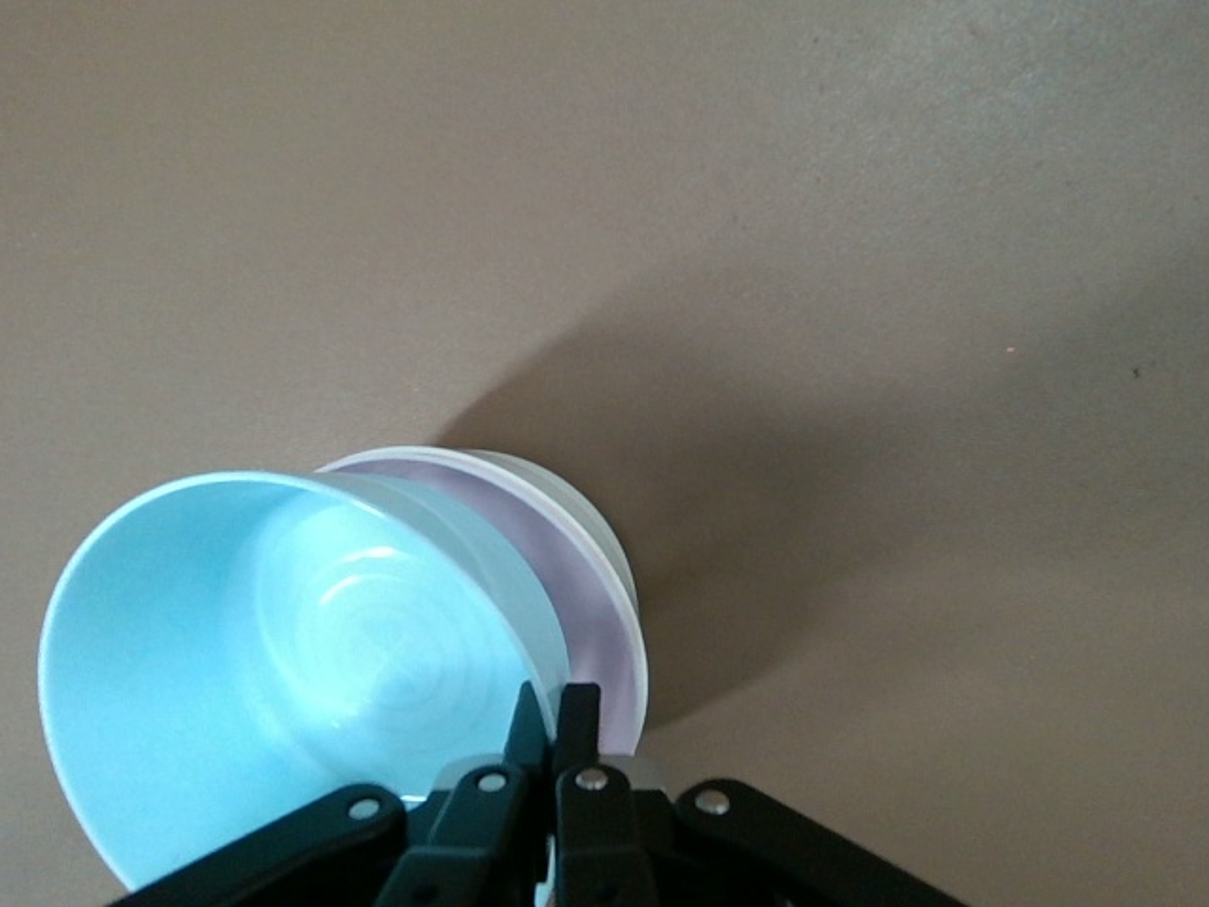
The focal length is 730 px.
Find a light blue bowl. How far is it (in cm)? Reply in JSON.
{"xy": [267, 641], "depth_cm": 19.5}
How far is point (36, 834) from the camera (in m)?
0.31
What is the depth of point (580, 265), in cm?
21.0
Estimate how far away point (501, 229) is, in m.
0.21
